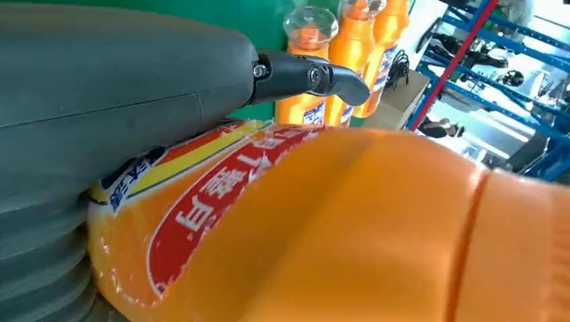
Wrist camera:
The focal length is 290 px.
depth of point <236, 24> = 11 in
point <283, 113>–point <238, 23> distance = 5 in
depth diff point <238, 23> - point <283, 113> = -4 in
